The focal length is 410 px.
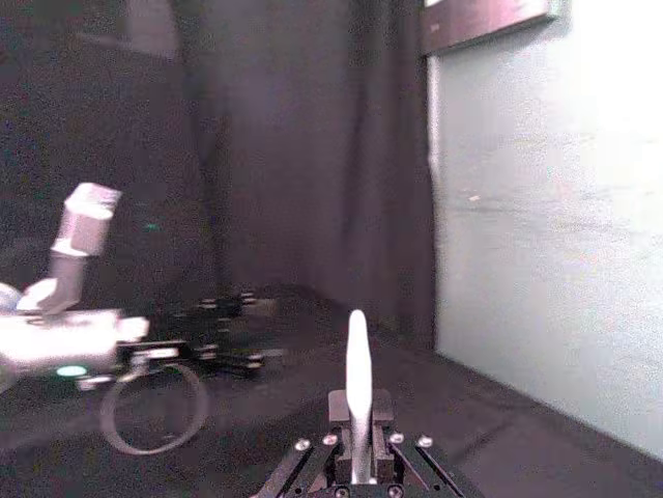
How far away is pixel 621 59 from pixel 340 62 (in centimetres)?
47.9

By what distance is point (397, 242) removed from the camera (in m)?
0.921

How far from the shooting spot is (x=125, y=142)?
2.382 feet

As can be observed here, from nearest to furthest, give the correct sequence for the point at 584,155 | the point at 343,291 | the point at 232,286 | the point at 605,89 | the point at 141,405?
1. the point at 141,405
2. the point at 605,89
3. the point at 584,155
4. the point at 232,286
5. the point at 343,291

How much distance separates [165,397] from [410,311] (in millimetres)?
591

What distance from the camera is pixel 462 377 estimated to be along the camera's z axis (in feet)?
1.642

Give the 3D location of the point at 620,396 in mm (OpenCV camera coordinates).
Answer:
(469, 239, 657)

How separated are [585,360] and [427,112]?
56.0 cm

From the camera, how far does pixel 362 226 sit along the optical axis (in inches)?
35.83

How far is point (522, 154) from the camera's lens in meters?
0.727

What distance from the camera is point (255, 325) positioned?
0.706m

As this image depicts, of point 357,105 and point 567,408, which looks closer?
point 567,408

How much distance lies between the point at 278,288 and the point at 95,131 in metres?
0.455

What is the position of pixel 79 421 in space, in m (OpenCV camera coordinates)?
(-0.280, 0.191, 0.450)

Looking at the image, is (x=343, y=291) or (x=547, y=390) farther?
(x=343, y=291)

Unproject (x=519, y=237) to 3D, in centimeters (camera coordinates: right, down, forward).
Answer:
(35.2, -2.4, 75.9)

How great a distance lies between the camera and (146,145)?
2.426 ft

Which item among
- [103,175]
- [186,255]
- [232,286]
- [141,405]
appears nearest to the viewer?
[141,405]

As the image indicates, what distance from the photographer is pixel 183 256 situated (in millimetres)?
816

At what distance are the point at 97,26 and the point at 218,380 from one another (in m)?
0.609

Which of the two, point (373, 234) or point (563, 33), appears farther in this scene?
point (373, 234)

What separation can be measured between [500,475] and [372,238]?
0.608m

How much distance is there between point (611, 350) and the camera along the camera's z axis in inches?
25.81
